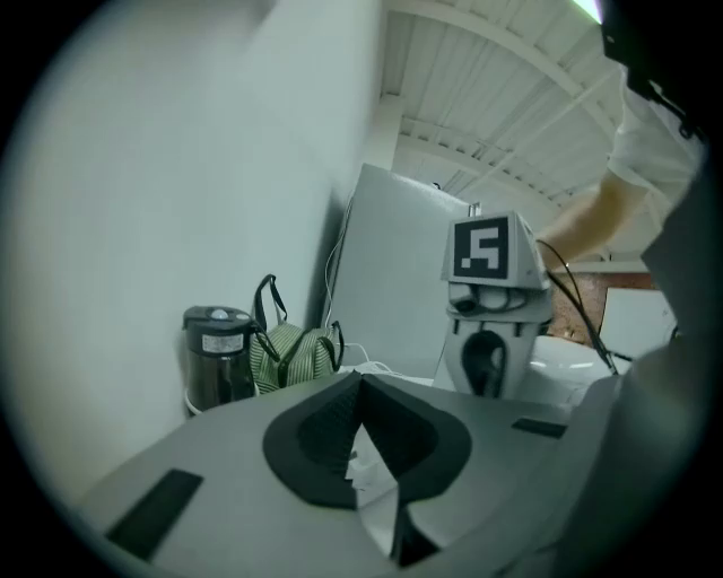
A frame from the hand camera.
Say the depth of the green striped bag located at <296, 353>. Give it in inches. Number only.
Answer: 13.4
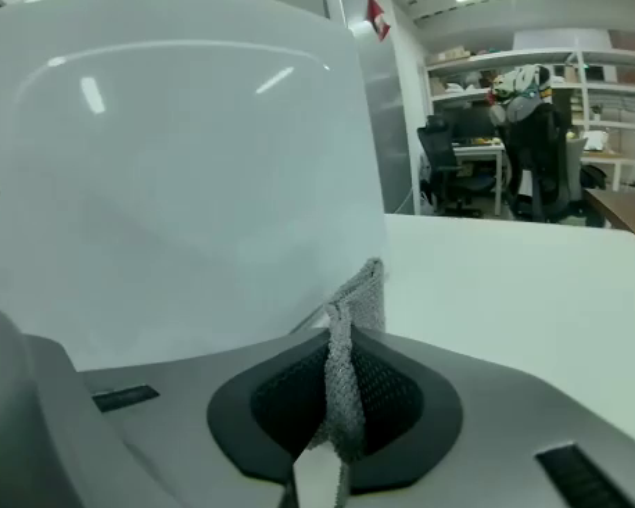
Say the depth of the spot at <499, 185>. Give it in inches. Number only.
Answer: 74.5
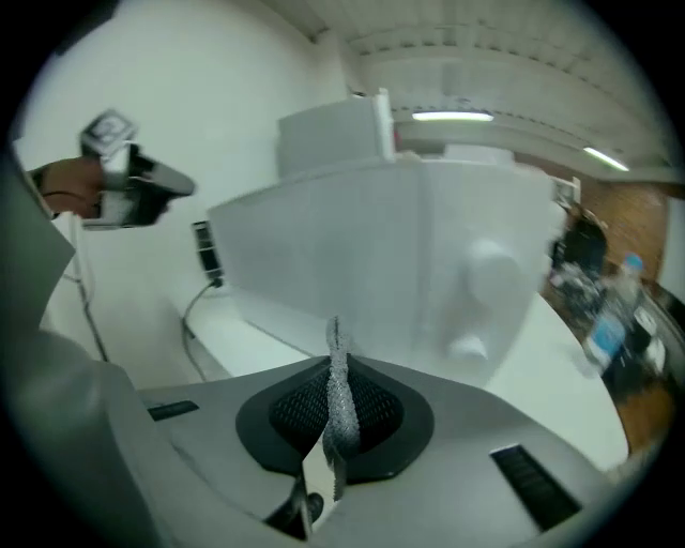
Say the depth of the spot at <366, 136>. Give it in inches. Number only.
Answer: 22.7
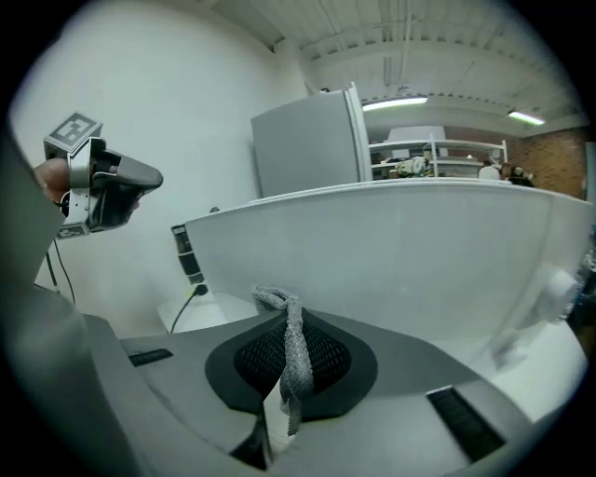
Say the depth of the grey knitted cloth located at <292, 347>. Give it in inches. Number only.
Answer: 3.3
